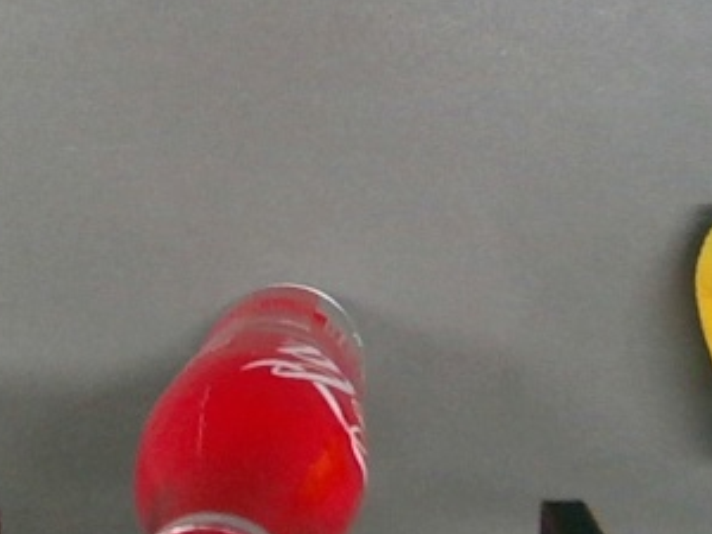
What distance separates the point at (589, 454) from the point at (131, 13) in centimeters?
Around 21.8cm
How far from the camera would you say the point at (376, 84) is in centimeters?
Around 30.7cm
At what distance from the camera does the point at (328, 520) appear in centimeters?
Around 16.6cm
